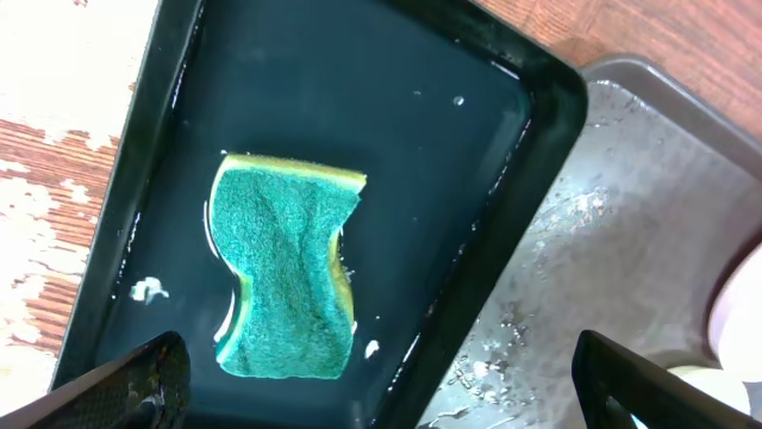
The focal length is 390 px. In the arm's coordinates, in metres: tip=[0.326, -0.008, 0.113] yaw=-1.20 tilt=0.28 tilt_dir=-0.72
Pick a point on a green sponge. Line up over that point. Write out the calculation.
Green sponge: at (283, 200)
Where the gripper would land: (329, 223)
Error right in the picture ≈ -0.020 m
Error up in the picture ≈ 0.012 m
Picture right, in the arm's axes = (cos(yaw), sin(yaw)) = (cos(-1.20), sin(-1.20)) = (0.362, -0.932)
Picture up, in the arm's axes = (-sin(yaw), cos(yaw)) = (0.932, 0.362)
Move = error right · picture right + error up · picture up = -0.020 · (0.362, -0.932) + 0.012 · (0.932, 0.362) = (0.004, 0.023) m
Goal = tip + move = (0.326, -0.008) + (0.004, 0.023) = (0.330, 0.015) m
Distance to move = √(0.004² + 0.023²) = 0.023 m
Lined up to begin with (within 0.02 m)? 0.023 ≥ 0.02, so no
